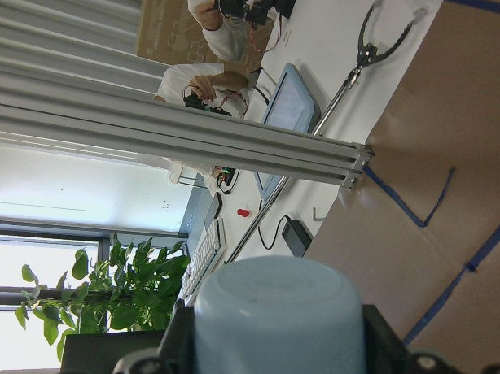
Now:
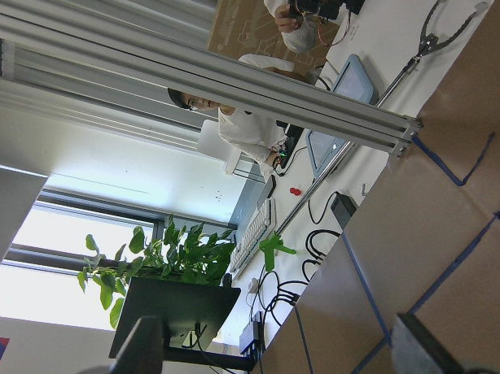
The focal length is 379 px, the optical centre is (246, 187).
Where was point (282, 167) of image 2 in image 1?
[227, 184]
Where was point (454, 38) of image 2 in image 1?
[395, 49]
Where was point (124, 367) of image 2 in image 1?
on the gripper
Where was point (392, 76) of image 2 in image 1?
[332, 89]
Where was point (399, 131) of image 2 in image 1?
[349, 162]
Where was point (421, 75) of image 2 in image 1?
[363, 88]
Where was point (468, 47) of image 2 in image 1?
[415, 65]
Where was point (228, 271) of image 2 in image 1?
[180, 297]
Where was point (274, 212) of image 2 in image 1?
[223, 234]
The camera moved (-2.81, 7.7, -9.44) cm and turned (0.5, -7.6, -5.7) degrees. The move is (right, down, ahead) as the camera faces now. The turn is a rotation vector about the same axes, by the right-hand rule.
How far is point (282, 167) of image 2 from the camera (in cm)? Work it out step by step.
Match in image 1: (227, 184)
Lens distortion: small
Without the rotation = (227, 184) rotated by (-0.5, 7.6, 5.7) degrees = (278, 188)
Parallax in y = 188 − 167 = 21 px
Pixels from centre = 188 − 187 = 1 px
Depth = (focal length × move down − pixels from centre × move ahead) ÷ parallax = (379 × 7.7 − 1 × (-9.44)) ÷ 21 = (2918.3 − (-9.44)) ÷ 21 = 2927.74 ÷ 21 = 139.4 cm
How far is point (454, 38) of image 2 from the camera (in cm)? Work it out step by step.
Match in image 1: (395, 49)
Lens distortion: small
Without the rotation = (395, 49) rotated by (-0.5, 7.6, 5.7) degrees = (470, 63)
Parallax in y = 63 − 38 = 25 px
Pixels from centre = 63 − 187 = -124 px
Depth = (focal length × move down − pixels from centre × move ahead) ÷ parallax = (379 × 7.7 − (-124) × (-9.44)) ÷ 25 = (2918.3 − 1170.56) ÷ 25 = 1747.74 ÷ 25 = 69.9 cm
